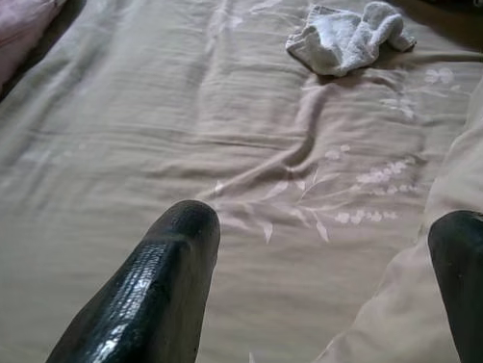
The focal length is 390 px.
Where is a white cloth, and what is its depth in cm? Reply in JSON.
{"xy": [347, 38], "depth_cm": 56.3}
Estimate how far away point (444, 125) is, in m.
0.503
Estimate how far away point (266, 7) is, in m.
0.624
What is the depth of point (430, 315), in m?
0.247
